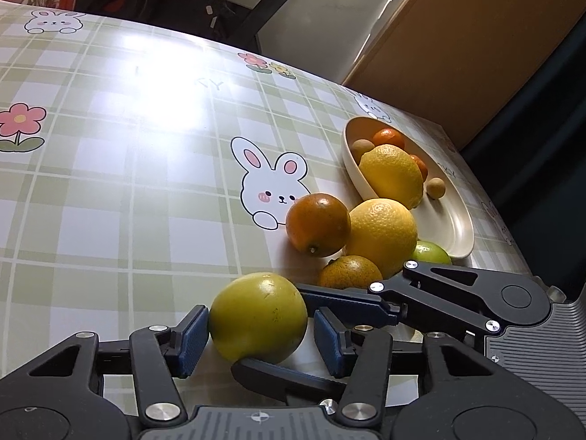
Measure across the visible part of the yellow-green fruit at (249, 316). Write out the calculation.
Physical size ≈ 4.1 cm
Edge pixels: (209, 315), (307, 319)
Apparent size = √((307 − 209)² + (319 − 315)²) = 98 px
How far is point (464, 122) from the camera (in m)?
0.615
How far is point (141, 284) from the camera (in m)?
0.163
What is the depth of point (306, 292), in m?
0.162
